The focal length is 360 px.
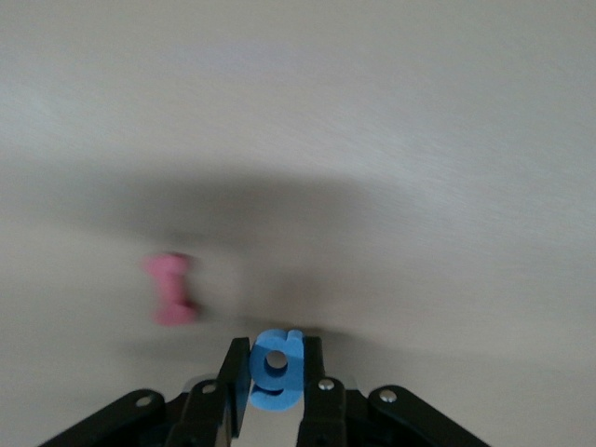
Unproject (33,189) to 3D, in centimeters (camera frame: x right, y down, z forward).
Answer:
(-11.7, -1.6, 15.7)

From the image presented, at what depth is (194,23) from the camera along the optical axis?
0.489 ft

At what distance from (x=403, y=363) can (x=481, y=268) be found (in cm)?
5.4

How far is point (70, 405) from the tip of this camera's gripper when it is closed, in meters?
0.099

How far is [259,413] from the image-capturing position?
16.3 centimetres

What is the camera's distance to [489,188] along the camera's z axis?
0.151 meters

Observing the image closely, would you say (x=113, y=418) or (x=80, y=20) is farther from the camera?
(x=80, y=20)

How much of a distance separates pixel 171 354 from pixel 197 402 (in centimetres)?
6.0

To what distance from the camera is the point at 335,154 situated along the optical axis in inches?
5.97

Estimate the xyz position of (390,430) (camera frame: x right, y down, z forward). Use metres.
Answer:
(0.025, 0.058, 0.100)

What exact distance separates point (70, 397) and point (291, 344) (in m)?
0.109

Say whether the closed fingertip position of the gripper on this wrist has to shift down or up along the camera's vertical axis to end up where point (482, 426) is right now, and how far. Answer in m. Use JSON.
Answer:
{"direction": "down", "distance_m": 0.030}

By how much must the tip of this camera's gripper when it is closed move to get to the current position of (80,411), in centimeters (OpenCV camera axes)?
(-9.1, 2.7, 0.2)

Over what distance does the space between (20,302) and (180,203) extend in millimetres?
88

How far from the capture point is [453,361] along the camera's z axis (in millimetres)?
158

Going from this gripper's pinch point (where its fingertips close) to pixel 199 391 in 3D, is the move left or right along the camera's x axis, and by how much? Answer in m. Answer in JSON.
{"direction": "left", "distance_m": 0.021}

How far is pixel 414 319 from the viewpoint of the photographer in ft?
0.513

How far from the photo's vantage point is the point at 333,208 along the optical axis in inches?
6.04

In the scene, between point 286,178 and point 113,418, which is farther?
point 286,178

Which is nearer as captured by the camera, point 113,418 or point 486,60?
point 113,418

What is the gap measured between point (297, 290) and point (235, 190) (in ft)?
0.166

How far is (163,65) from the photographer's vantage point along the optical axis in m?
0.151

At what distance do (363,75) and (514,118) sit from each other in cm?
6.5

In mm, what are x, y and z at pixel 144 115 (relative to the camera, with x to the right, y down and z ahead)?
(-66, -47, 153)

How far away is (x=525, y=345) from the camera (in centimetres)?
15.6
